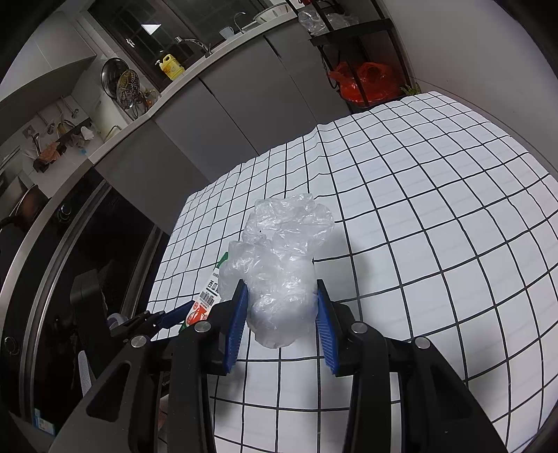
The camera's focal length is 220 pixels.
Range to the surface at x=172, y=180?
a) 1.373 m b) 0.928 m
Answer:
b) 0.928 m
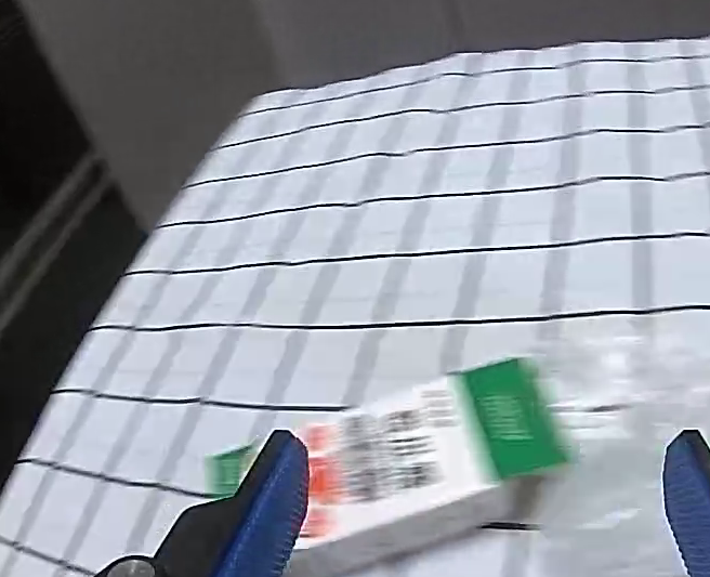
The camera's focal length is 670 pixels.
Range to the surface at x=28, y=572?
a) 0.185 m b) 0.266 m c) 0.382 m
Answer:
b) 0.266 m
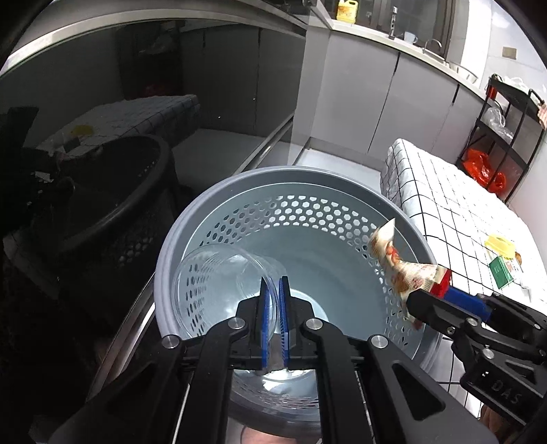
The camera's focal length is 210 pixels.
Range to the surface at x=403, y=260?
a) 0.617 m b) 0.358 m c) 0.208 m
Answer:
c) 0.208 m
